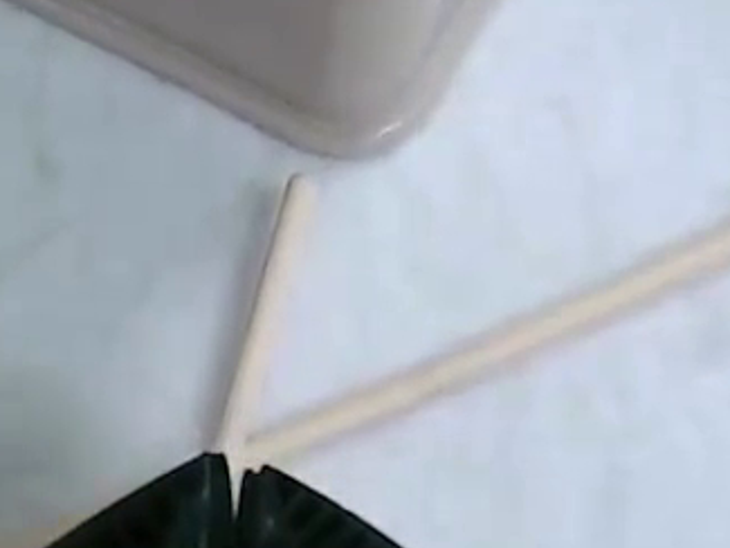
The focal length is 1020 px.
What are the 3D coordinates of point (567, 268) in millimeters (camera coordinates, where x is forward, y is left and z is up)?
(197, -38, 1)

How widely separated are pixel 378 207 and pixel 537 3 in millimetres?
55

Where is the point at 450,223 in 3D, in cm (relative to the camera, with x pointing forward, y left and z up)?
(19.9, -1.6, 1.0)

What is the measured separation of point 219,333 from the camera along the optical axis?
0.623ft

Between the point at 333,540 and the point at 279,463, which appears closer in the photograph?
the point at 333,540

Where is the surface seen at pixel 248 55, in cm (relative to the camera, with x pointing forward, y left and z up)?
(18.9, 2.1, 4.0)

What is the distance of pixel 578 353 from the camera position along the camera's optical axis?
0.191m

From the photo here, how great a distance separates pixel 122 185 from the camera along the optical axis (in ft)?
0.655

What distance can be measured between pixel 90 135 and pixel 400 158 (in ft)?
0.204

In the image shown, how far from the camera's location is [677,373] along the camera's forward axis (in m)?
0.190

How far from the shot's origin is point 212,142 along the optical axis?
0.204 metres

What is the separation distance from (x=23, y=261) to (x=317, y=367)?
61 mm

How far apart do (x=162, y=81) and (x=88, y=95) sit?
1.5 cm

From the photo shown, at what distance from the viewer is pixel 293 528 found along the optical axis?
4.80 inches

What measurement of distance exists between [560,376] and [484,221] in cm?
3.3

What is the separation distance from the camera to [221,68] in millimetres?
199

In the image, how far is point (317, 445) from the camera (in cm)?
18.3

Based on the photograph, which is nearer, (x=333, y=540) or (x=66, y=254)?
(x=333, y=540)

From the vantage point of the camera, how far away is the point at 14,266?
0.633ft

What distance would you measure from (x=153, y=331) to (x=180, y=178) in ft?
0.104

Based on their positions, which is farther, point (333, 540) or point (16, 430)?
point (16, 430)
